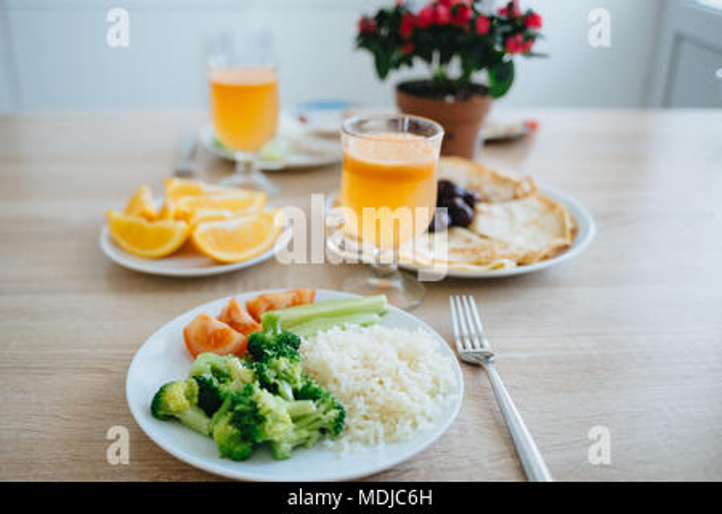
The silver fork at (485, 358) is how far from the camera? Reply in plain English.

0.781 m or so.

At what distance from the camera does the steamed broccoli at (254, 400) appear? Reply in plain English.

0.657 m, roughly.

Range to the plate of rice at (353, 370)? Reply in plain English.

0.709 m or so.

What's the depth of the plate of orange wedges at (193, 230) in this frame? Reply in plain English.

Close to 0.920 m.

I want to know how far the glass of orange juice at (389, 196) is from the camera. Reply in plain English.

0.876 m, roughly.

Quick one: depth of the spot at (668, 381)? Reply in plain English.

I'd estimate 0.769 m.

